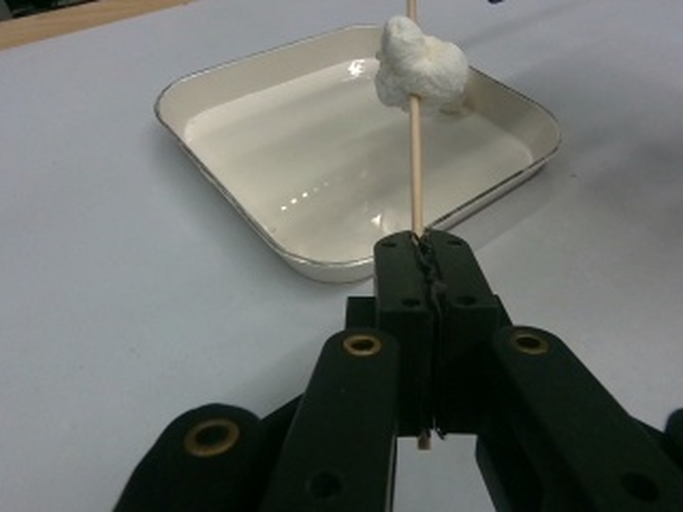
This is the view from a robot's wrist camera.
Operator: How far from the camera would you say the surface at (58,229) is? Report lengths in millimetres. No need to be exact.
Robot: 196 millimetres
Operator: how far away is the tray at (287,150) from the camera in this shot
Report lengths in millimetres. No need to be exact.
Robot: 225 millimetres
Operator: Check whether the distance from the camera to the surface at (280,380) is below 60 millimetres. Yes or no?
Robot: no
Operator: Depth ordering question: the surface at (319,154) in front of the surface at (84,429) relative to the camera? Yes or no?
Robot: no
